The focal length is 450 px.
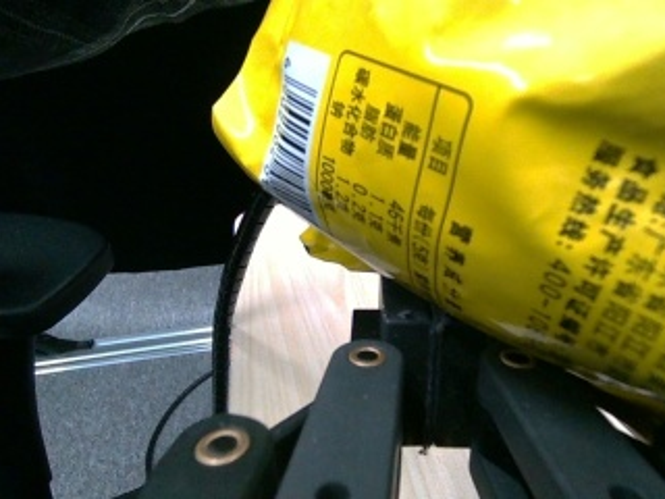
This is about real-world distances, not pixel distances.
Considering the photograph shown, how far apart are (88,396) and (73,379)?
76 millimetres

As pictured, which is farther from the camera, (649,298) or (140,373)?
(140,373)

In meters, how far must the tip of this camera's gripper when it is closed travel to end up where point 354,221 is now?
0.030

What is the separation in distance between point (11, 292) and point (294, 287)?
0.153 metres

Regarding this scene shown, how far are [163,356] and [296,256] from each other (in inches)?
36.99

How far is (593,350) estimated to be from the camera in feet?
0.223

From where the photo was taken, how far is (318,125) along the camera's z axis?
3.27 inches

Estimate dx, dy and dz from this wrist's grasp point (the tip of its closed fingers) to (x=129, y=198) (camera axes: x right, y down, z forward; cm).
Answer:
(-44.9, -11.5, 89.2)

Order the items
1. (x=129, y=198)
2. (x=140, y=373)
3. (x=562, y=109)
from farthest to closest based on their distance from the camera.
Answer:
(x=140, y=373)
(x=129, y=198)
(x=562, y=109)

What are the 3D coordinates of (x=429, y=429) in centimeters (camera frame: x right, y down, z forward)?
(1.8, 3.3, 8.1)

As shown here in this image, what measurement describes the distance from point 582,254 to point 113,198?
1.065 metres

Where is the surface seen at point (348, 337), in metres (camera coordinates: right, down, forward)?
(0.010, 0.052, 0.268)

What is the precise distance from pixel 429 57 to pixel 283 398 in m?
0.201

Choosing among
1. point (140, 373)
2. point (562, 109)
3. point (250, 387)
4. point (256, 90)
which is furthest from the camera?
point (140, 373)

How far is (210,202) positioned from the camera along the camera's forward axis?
1042mm

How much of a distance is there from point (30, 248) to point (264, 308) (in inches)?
5.47

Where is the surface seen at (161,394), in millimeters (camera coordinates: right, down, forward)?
(-387, 329, 1062)

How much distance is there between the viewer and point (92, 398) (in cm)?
106.4

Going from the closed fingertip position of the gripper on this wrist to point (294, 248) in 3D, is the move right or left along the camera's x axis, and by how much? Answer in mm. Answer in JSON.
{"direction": "left", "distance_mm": 47}

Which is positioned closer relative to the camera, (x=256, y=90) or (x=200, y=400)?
(x=256, y=90)

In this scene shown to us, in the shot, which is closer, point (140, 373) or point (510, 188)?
point (510, 188)

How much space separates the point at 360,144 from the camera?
8.0 centimetres

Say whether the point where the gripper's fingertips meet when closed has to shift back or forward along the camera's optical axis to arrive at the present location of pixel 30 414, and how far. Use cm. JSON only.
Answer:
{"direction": "forward", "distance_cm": 23.7}

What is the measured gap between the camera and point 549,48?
0.194 ft

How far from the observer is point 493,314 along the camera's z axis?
0.257 ft

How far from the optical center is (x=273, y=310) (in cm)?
29.3

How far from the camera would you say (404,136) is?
0.074 metres
